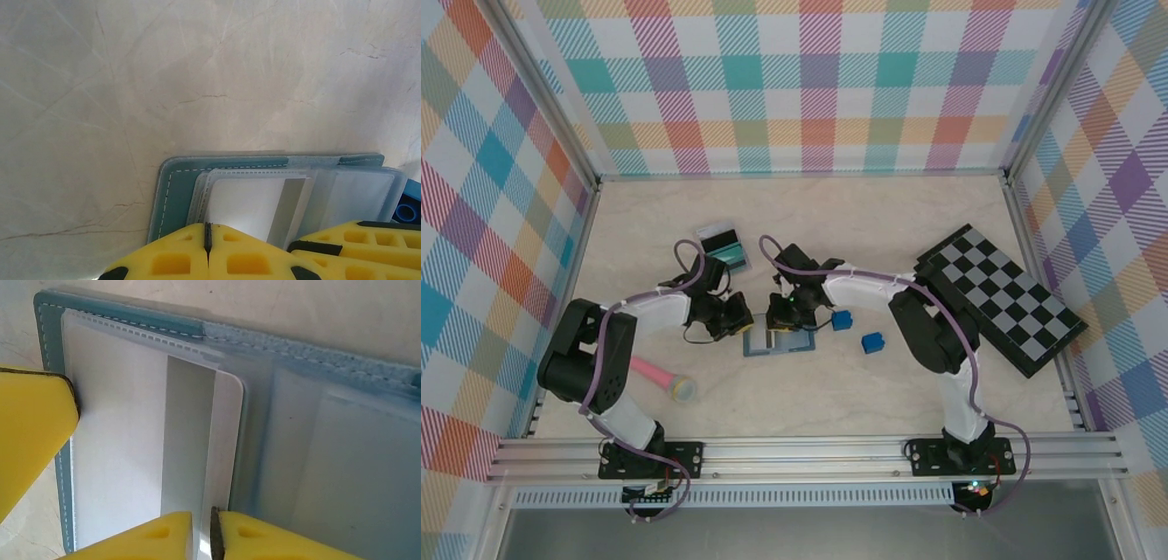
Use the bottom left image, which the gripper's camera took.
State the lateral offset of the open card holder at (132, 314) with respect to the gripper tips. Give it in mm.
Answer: It's 18 millimetres to the left.
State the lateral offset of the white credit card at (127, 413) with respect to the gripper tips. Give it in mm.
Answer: It's 20 millimetres to the left.
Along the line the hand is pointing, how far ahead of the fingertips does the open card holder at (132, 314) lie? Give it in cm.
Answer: Approximately 2.7 centimetres.
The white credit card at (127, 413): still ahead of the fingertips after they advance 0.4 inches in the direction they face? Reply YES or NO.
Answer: YES
